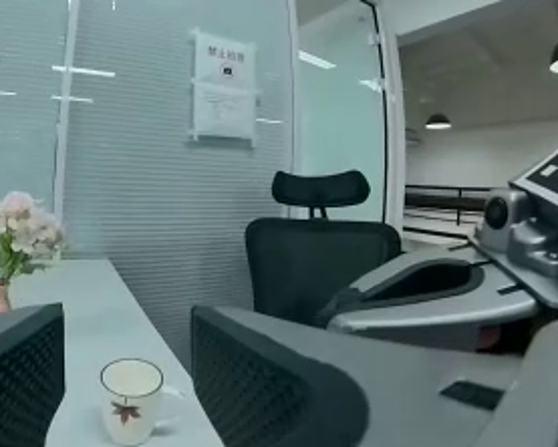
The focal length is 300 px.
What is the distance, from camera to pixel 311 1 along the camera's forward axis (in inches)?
65.69

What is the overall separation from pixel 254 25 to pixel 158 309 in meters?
1.399

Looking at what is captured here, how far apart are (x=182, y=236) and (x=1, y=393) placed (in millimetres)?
1229

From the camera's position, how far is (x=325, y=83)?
1.800 metres

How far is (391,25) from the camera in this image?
216.3cm

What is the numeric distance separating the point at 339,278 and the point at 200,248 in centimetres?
57.1

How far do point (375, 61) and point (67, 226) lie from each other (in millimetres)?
2254

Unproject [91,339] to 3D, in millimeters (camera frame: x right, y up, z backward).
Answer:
(-345, -254, -531)

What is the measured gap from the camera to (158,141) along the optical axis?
3.621ft

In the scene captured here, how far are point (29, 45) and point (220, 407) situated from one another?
1.211 meters

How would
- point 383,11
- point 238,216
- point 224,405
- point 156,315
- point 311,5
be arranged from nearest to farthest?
point 224,405, point 156,315, point 238,216, point 311,5, point 383,11

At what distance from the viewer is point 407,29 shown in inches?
83.50

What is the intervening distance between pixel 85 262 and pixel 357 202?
3.297 ft

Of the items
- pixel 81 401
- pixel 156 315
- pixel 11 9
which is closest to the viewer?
pixel 81 401

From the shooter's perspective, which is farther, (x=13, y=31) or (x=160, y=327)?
(x=160, y=327)

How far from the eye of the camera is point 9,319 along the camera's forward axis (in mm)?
75

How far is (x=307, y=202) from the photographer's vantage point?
3.978 feet

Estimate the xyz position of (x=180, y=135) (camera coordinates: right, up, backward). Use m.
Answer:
(-0.382, 0.353, -1.164)

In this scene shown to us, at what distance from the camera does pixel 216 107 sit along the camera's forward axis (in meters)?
1.251

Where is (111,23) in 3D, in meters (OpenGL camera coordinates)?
(-0.582, 0.775, -0.879)

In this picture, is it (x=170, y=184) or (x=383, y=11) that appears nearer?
(x=170, y=184)

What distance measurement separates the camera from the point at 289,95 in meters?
1.528

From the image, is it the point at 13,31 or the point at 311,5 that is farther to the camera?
the point at 311,5
